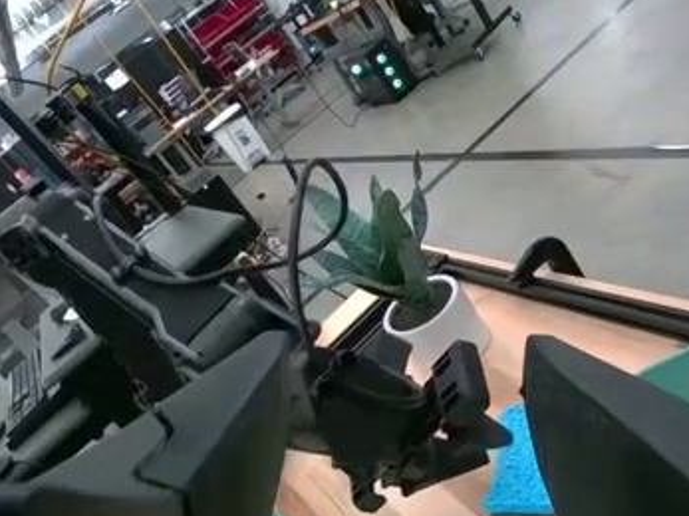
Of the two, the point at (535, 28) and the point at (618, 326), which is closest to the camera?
The point at (618, 326).

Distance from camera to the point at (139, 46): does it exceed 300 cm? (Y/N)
Y.

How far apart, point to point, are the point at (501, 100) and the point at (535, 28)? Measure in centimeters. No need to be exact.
108 cm.

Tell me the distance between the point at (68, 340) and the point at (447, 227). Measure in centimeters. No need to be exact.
217 cm.

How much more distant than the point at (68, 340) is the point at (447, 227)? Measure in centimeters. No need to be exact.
190 cm.

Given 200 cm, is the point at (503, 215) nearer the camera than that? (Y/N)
N.

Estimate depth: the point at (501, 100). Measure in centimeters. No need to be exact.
403 cm.

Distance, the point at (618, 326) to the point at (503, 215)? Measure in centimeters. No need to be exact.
234 cm.

